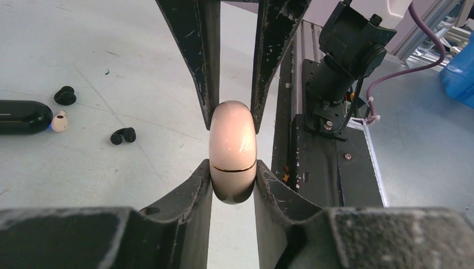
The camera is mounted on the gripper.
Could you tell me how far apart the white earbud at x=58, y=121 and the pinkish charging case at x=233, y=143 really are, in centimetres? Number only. 23.8
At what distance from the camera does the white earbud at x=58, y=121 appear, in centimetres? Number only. 25.3
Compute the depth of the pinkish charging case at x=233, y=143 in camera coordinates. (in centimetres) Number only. 10.9
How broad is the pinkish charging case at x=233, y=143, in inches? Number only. 0.9
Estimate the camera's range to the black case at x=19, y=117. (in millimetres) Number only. 237
